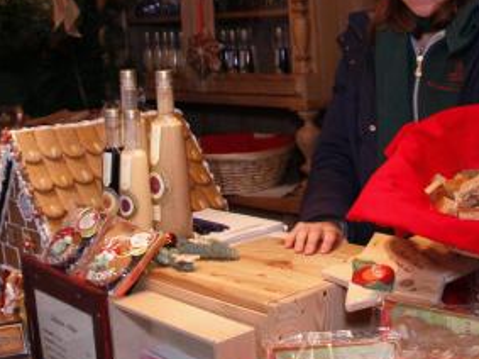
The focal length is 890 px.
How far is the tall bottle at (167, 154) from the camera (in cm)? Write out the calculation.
Edges: (161, 69), (174, 237)
Actual span ≈ 29.7 cm
Span in pixels = √((174 − 161)² + (237 − 69)²) = 169 px
Distance from the camera = focal length × actual span / span in pixels = 890 × 29.7 / 169 = 156.4 cm
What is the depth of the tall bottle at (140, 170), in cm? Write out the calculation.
Edges: (129, 109), (142, 229)
Actual span ≈ 21.0 cm
Span in pixels = √((142 − 129)² + (229 − 109)²) = 121 px
Distance from the camera = focal length × actual span / span in pixels = 890 × 21.0 / 121 = 154.5 cm
